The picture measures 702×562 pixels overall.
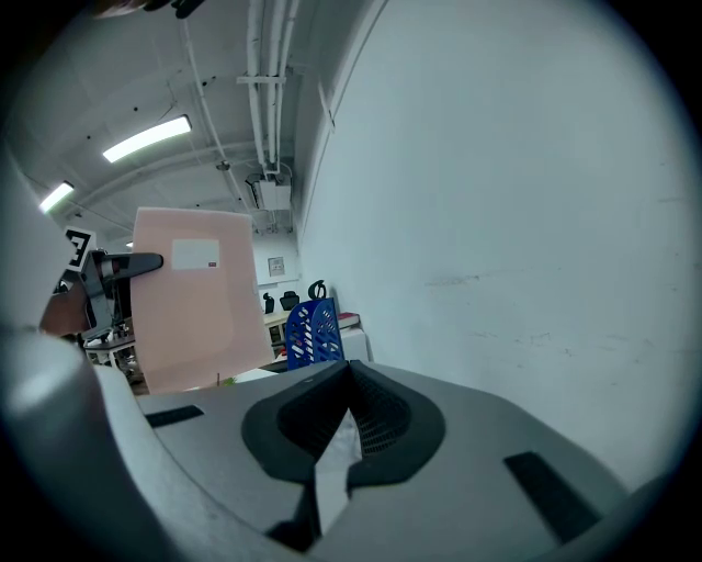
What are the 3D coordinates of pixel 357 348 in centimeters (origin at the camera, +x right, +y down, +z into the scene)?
(4.5, 37.2, 82.2)

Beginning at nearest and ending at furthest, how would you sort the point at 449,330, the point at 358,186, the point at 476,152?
1. the point at 476,152
2. the point at 449,330
3. the point at 358,186

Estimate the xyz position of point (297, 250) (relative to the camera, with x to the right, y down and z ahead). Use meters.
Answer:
(-1.726, -0.904, 5.459)

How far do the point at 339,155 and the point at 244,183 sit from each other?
2841 millimetres

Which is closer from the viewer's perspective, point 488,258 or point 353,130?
point 488,258

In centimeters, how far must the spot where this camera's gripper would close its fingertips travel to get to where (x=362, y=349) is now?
80.2

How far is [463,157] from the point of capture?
25.6cm

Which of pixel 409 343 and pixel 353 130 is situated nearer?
pixel 409 343

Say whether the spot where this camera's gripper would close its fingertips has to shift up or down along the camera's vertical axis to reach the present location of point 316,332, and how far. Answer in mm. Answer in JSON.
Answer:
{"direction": "down", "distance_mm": 73}

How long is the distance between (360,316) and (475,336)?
0.67 metres

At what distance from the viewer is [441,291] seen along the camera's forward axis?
0.38 m

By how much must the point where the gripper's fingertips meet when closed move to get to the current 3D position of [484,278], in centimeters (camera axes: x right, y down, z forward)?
(27.2, -5.1, 16.3)

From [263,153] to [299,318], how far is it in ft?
7.53

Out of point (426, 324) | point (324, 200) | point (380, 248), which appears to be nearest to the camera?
point (426, 324)

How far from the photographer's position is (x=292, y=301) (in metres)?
4.39

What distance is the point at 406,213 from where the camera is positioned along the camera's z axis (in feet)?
1.51

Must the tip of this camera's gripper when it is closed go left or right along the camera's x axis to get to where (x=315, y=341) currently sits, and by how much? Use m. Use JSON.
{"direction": "left", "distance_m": 0.068}

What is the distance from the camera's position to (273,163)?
6.109 feet

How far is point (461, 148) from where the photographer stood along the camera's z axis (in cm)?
25.2

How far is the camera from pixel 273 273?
5078 millimetres

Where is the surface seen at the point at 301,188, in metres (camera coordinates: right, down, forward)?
(-0.913, -1.720, 2.903)

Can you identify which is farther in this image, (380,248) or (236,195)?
(236,195)

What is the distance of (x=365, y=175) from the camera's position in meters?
0.64

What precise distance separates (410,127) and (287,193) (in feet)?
9.94

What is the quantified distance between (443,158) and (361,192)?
0.45 metres

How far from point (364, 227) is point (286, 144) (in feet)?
9.17

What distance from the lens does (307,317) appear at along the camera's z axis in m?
0.42
